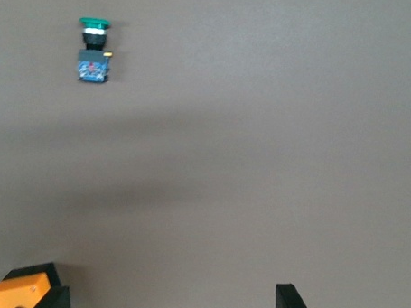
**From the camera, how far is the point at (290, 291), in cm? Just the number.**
13.8

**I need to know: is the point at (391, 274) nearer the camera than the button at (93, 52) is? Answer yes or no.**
No

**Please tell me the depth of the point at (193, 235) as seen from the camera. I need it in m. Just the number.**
0.530

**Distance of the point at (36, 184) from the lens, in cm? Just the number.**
50.5

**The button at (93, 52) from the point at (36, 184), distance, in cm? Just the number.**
21.2

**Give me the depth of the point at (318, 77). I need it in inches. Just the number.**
19.2

